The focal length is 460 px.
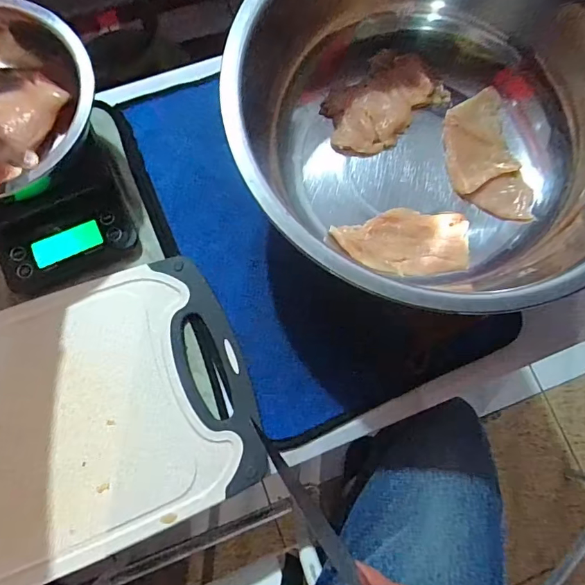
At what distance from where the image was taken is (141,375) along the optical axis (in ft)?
1.39

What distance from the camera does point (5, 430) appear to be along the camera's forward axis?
0.41m

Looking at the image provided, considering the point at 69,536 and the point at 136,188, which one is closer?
the point at 69,536

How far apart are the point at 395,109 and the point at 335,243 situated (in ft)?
0.53

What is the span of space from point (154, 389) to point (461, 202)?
0.36 m

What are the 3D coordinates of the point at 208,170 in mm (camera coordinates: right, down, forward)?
(-88, -127, 478)

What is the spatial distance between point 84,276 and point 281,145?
9.04 inches

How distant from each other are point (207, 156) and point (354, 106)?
16.5 centimetres

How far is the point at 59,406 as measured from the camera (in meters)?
0.41

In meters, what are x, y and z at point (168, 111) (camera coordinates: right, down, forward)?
(-0.134, -0.196, 0.496)

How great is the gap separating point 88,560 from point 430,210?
0.45 m

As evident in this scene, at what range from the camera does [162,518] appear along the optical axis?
1.287ft

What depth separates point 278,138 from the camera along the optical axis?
443 millimetres

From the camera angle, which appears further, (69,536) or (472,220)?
(472,220)

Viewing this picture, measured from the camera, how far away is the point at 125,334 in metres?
0.43

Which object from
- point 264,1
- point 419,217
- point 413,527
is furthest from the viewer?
point 419,217

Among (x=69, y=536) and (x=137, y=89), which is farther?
(x=137, y=89)

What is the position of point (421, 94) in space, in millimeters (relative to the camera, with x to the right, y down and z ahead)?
(139, -214, 494)

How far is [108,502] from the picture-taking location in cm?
39.6

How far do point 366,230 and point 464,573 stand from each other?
0.32 m

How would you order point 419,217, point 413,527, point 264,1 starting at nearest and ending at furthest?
point 264,1
point 413,527
point 419,217

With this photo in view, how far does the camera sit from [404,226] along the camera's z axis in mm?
463

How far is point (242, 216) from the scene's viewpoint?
1.509ft
